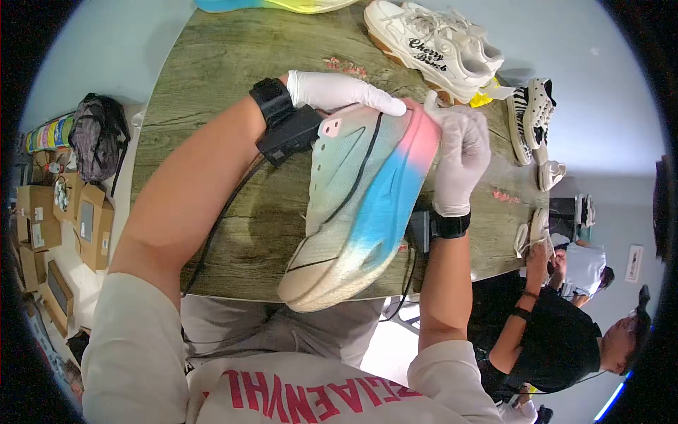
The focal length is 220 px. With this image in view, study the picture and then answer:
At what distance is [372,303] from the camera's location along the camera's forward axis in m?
0.432

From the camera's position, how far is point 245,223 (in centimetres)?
25.7

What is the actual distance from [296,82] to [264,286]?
0.252 meters

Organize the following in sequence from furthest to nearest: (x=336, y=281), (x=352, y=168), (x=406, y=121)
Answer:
1. (x=406, y=121)
2. (x=352, y=168)
3. (x=336, y=281)

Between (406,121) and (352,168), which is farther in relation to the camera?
(406,121)

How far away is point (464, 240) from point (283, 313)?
0.356m

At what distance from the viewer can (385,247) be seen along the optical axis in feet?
0.636

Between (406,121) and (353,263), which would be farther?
(406,121)

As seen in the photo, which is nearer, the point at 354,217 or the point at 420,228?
the point at 354,217

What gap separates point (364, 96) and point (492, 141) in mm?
402

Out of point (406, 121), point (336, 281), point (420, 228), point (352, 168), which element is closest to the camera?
point (336, 281)

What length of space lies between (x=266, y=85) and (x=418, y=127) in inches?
6.98

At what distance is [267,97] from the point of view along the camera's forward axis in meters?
0.203

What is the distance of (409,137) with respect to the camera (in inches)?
8.83

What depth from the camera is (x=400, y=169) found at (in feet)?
0.726

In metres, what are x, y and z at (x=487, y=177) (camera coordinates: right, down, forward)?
(0.327, -0.068, 0.396)

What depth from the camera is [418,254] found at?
32.0cm

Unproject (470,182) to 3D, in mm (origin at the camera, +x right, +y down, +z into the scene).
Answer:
(168, -34, 240)

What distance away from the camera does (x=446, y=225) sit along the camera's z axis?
0.276m

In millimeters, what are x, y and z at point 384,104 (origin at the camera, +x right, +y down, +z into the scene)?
(46, -107, 203)

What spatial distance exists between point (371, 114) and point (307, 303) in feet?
0.647

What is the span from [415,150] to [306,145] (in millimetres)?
119

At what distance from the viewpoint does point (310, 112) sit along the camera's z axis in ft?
0.719
